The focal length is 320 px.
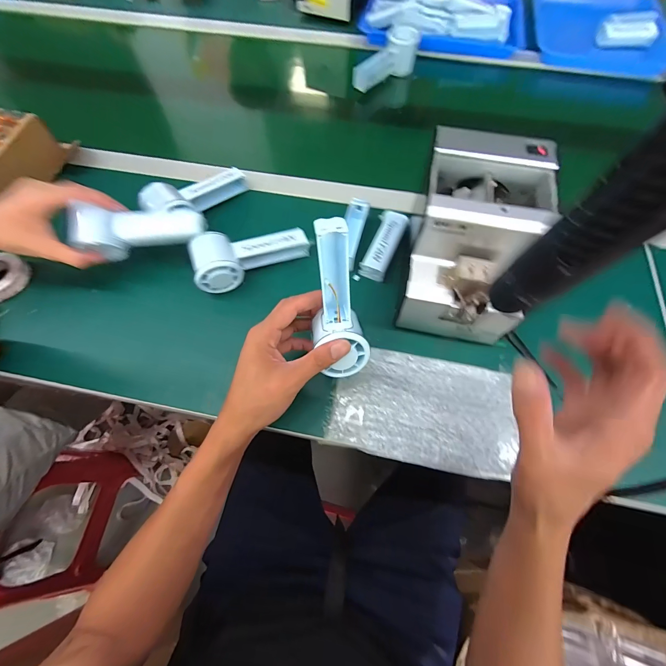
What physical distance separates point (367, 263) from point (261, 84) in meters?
1.510

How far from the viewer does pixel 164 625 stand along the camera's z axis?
31.2cm

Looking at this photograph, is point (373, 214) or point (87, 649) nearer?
point (87, 649)

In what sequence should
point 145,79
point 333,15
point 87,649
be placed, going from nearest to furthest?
point 87,649, point 333,15, point 145,79

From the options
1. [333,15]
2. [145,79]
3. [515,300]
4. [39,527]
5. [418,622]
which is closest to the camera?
[515,300]

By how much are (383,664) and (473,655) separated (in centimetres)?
11.4

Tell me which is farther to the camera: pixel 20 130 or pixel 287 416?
pixel 20 130

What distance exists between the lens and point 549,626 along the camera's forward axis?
24.6cm

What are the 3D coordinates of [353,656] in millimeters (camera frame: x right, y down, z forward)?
(22, 346, 343)

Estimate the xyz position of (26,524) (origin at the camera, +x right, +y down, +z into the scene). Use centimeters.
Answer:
(-92.9, 57.9, 97.2)

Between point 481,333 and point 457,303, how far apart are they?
6.5 cm

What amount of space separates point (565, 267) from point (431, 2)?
84.4 centimetres

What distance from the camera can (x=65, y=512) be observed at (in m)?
0.940

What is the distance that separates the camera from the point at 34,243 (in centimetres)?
36.1

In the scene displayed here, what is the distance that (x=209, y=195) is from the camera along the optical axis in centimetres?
47.2

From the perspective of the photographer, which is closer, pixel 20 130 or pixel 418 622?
pixel 418 622

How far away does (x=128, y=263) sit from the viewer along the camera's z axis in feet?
1.719

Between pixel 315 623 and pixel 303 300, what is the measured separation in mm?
364

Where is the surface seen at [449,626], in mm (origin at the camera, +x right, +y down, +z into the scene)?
(152, 384, 419)

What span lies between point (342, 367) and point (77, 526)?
111.7 cm

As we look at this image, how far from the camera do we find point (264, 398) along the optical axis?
286mm

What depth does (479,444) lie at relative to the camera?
347 mm

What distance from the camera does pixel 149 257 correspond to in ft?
1.778
